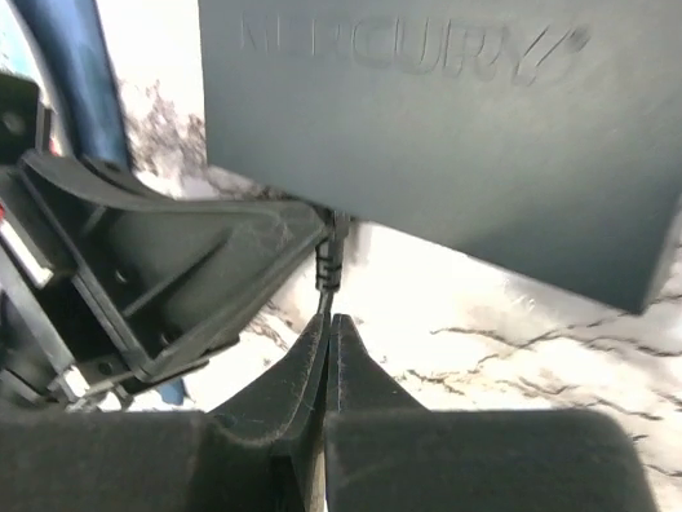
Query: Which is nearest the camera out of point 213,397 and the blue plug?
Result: Can't see any blue plug.
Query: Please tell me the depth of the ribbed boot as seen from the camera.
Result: Approx. 186 mm.
